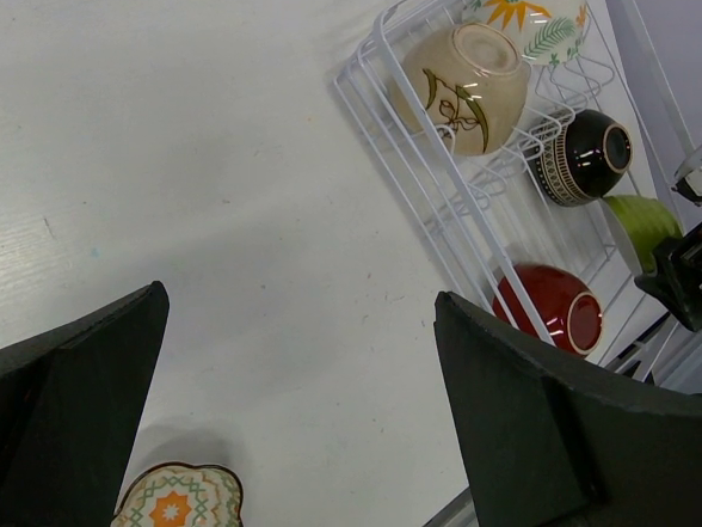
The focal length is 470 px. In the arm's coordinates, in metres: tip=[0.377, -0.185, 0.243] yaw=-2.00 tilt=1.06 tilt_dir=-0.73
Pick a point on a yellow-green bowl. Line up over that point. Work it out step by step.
Yellow-green bowl: pixel (639, 221)
Going straight down, the gripper lands at: (170, 294)
Gap right in the image ≈ 0.414 m
Gap up in the image ≈ 0.074 m
Image right, in the arm's axes = (cos(yaw), sin(yaw)) = (cos(-2.00), sin(-2.00)) = (-0.416, -0.909)
Image up, in the arm's axes = (-sin(yaw), cos(yaw)) = (0.909, -0.416)
Move = gap right × image right + gap up × image up = 0.414 × (-0.416, -0.909) + 0.074 × (0.909, -0.416) = (-0.105, -0.407) m
Goal = tip + move = (0.377, -0.185) + (-0.105, -0.407) = (0.272, -0.592) m
Distance to move = √((-0.105)² + (-0.407)²) = 0.420 m
Lined up already (within 0.02 m)? 0.420 ≥ 0.02, so no
